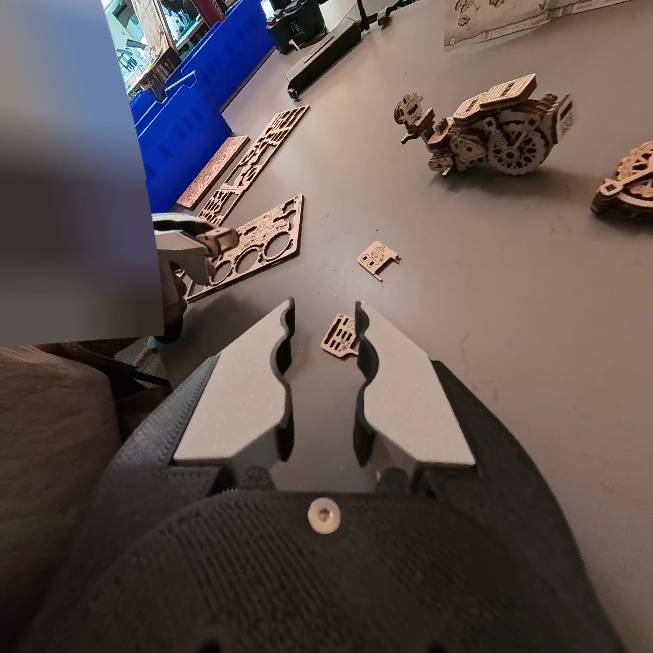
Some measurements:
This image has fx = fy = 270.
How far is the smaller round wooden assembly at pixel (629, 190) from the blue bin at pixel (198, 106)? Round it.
63 centimeters

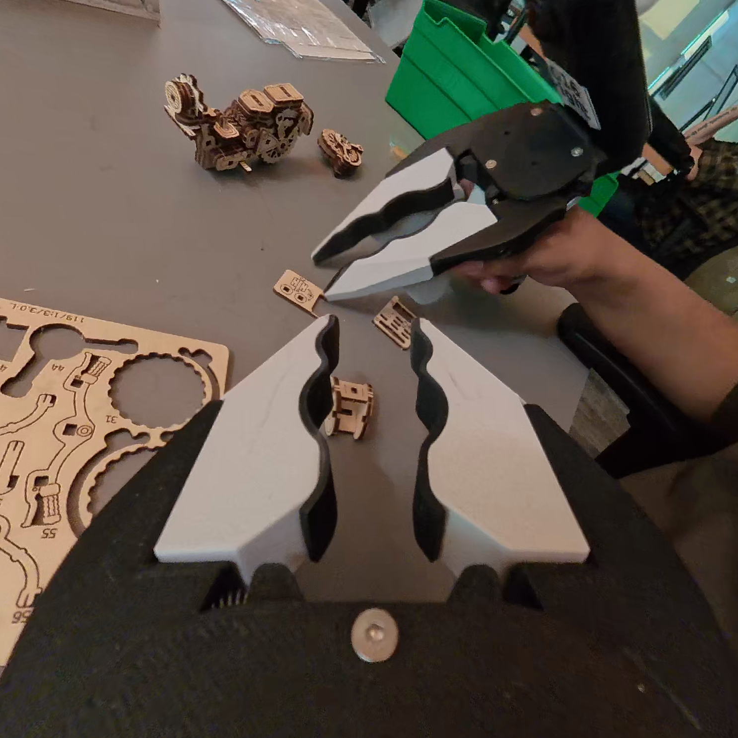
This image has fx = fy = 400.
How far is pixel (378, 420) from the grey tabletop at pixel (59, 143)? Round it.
22 centimeters

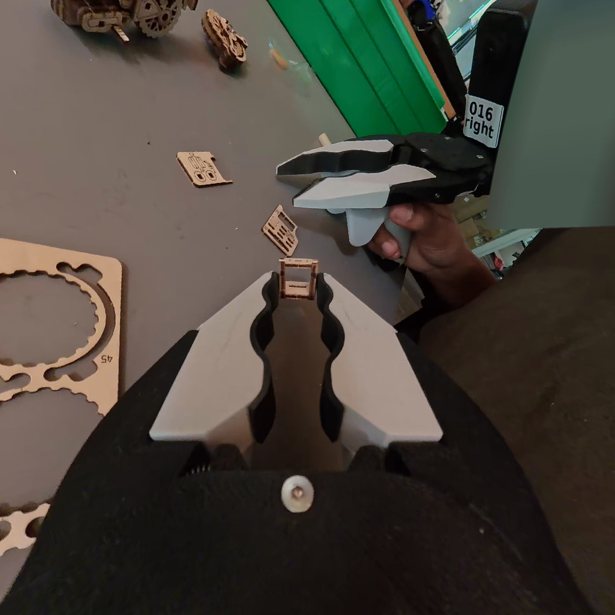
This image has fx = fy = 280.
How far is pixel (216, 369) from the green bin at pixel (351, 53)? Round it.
44 centimeters

